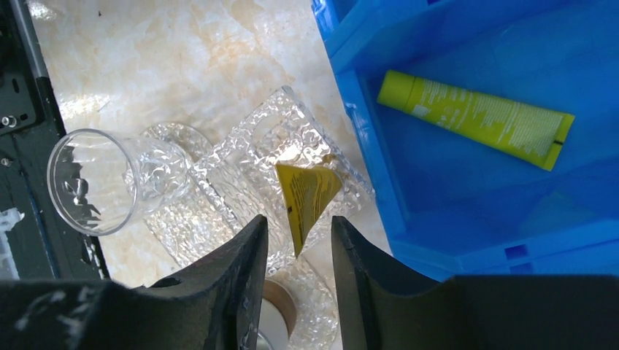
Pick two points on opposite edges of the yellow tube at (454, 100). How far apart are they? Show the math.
Actual size: about 15.0 cm
Opposite edges: (387, 73), (563, 144)
Apparent size = sqrt((563 - 387)^2 + (144 - 73)^2) = 190 px
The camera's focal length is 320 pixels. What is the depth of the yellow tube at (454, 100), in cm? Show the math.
Depth = focal length * actual size / apparent size = 320 * 15.0 / 190 = 25.3 cm
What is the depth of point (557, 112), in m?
0.242
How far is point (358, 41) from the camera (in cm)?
19.1
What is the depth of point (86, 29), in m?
0.333
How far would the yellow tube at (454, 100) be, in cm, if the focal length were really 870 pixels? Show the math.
Depth = focal length * actual size / apparent size = 870 * 15.0 / 190 = 68.7 cm
